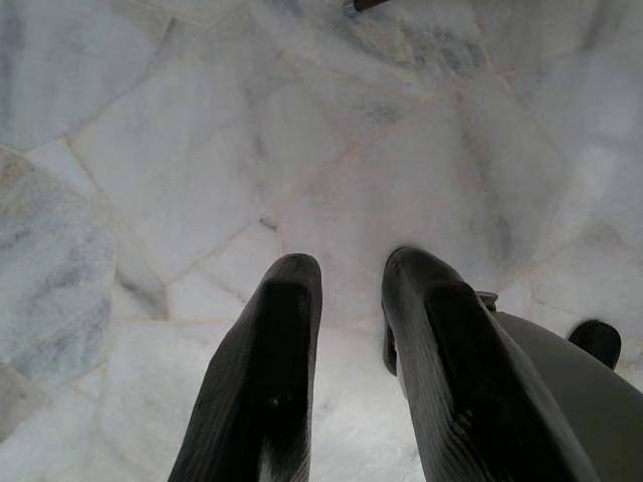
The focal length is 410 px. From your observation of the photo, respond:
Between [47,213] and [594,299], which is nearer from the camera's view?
[594,299]

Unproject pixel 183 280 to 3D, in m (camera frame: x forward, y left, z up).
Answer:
(0.686, 0.236, -0.065)

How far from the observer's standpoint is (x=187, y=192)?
0.687m

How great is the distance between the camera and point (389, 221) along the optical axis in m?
0.656

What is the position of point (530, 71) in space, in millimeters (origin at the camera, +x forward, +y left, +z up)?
(645, -324, 268)

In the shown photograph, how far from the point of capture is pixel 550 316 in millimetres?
636

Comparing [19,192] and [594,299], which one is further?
[19,192]

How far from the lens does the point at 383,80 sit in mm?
660

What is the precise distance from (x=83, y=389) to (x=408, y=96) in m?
0.731

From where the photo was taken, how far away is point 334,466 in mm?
662

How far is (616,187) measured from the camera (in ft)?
2.080

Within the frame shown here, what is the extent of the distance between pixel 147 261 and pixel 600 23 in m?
0.821

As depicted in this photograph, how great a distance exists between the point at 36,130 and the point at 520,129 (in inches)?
32.06

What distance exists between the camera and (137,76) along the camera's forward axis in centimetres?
69.7

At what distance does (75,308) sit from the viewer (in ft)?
2.310

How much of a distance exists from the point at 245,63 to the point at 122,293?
1.438 feet

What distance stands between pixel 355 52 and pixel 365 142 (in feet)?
0.483

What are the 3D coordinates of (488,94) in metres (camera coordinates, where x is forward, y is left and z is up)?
(0.649, -0.259, 0.233)

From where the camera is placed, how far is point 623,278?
2.063 feet

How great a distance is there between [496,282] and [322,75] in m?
0.432
